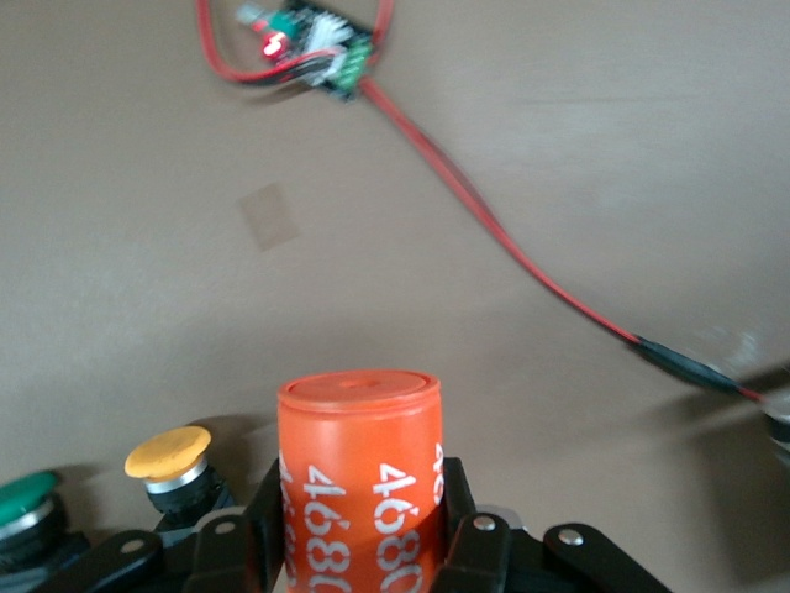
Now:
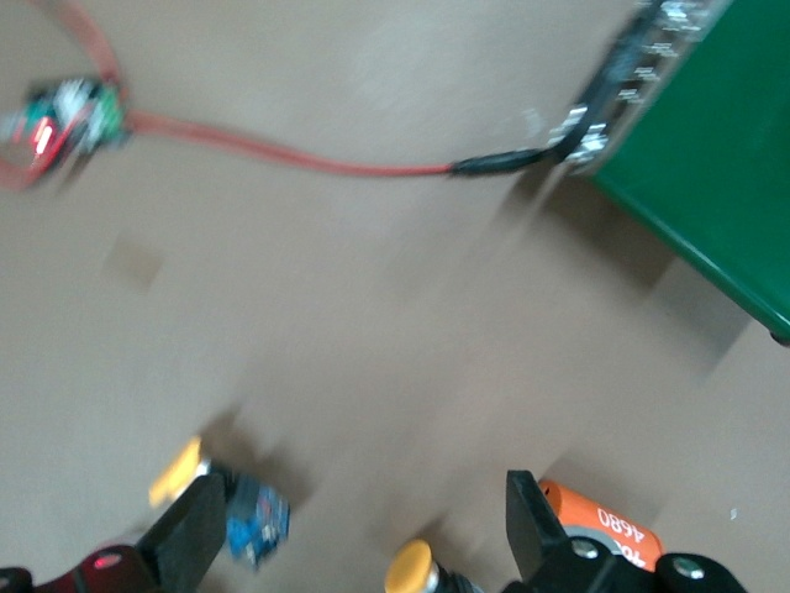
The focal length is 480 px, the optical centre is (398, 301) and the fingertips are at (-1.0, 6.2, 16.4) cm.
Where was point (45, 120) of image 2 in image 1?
[281, 34]
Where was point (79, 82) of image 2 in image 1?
[341, 22]
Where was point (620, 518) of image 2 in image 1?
out of view
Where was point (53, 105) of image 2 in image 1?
[307, 25]
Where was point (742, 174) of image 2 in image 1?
out of view
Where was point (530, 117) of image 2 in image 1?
[745, 343]
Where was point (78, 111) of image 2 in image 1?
[326, 47]
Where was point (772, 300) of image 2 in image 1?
out of view
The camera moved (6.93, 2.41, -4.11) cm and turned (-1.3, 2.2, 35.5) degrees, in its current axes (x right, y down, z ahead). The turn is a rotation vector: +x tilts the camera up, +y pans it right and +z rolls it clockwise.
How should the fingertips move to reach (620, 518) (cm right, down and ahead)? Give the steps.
Same point in image 1: out of view, so can't triangulate
Depth by eye ≈ 30.3 cm
Right of the camera = (x - centre x) · depth / focal length = (620 - 398) · 30.3 / 480 = 14.0 cm
Down from the camera = (y - centre y) · depth / focal length = (518 - 301) · 30.3 / 480 = 13.7 cm
Offset = (right, down, depth) - fingertips = (14.0, 13.7, 30.3) - (-1.0, 6.2, 16.4) = (15.0, 7.5, 13.9) cm
Between the fingers? no
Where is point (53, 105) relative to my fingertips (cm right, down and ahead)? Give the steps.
Same point in image 1: (307, 25)
Lens distortion: small
With the camera's turn undone = (307, 25) rotated by (1.3, -2.2, -35.5) degrees = (137, 120)
Parallax in x = 137 - 53 = 84 px
Pixels from centre = 137 - 398 = -261 px
Depth = (focal length · move right - pixels from centre · move ahead) / parallax = (480 · 6.93 - (-261) · (-4.11)) / 84 = (3326.4 - 1072.71) / 84 = 2253.69 / 84 = 26.8 cm
Right of the camera ≈ -19.5 cm
Down from the camera ≈ -11.1 cm
Offset = (right, down, depth) - fingertips = (-19.5, -11.1, 26.8) - (-1.0, 6.2, 16.4) = (-18.5, -17.3, 10.4) cm
Between the fingers? no
